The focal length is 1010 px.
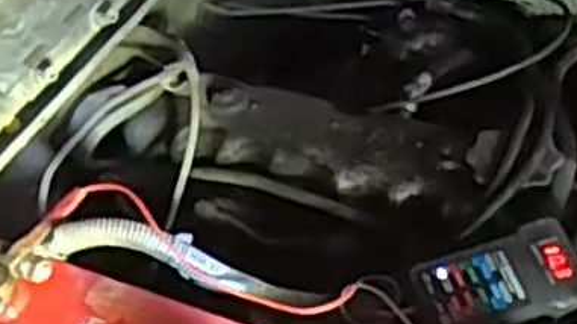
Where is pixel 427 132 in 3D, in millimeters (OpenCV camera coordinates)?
(120, -25, 866)

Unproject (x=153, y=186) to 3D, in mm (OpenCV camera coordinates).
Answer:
(-126, 23, 965)

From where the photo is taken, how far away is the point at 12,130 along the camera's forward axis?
0.76 meters

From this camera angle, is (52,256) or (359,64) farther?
(359,64)

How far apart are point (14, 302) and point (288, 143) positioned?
303 mm

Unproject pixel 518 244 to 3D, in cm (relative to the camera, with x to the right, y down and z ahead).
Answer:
(16.5, 5.9, 72.0)

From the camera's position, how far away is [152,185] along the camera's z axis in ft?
3.17

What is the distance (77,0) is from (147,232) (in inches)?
8.60

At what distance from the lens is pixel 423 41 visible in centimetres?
104.1

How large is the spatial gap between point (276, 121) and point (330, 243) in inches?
6.07

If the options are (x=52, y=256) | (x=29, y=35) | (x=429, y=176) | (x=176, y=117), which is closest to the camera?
(x=52, y=256)

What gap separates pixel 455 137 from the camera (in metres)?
0.85

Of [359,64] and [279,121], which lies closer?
[279,121]

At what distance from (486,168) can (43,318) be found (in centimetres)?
35.2

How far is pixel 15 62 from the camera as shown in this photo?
750 mm

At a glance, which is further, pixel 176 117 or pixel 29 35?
pixel 176 117

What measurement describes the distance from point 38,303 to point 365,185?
0.29 metres

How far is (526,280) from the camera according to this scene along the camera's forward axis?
2.314ft

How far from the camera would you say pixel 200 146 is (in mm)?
906

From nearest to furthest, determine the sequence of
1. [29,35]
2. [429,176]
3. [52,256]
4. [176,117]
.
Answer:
1. [52,256]
2. [29,35]
3. [429,176]
4. [176,117]

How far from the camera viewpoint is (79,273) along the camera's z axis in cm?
69.1

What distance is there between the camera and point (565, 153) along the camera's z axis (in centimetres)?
80.5

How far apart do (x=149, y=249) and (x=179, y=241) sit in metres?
0.02
